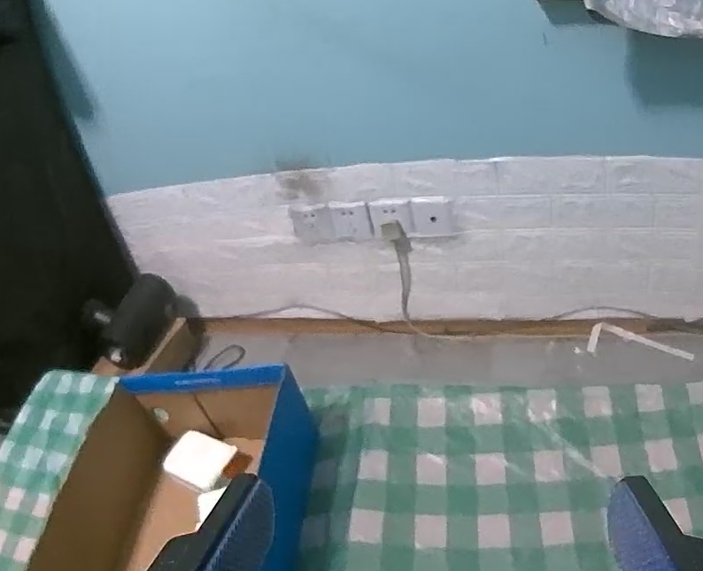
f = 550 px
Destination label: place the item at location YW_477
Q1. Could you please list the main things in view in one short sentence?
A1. In view are an open blue and brown box with white items inside, a checked cover, wall sockets with a plug and cable, a dark cylindrical object, and two gripper fingers.

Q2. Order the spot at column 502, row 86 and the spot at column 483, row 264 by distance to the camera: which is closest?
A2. spot at column 502, row 86

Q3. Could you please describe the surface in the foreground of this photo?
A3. The foreground shows a surface covered with a green and white checked cloth, which looks shiny like plastic.

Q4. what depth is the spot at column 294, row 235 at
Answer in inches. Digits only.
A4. 47.5

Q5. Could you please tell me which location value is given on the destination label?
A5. The location given on the label is YW_477.

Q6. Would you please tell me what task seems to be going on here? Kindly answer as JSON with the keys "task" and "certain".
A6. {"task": "possibly picking up items from or placing items into an open box", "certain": false}

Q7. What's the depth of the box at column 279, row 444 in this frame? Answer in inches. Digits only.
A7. 19.6

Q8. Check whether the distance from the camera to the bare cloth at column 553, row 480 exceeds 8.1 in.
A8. yes

